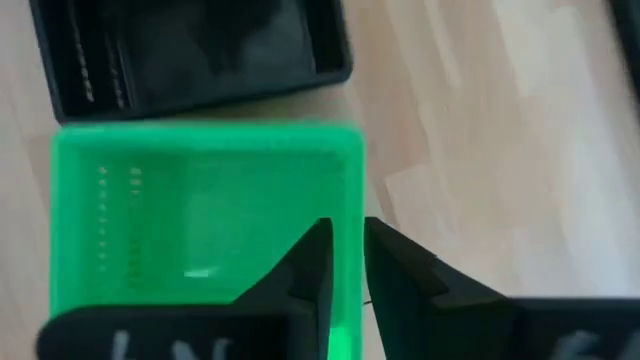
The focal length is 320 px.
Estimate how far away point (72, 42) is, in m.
0.174
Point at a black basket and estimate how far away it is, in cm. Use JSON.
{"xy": [145, 58], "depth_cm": 21.6}
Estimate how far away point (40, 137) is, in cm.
25.8
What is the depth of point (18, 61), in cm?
25.7
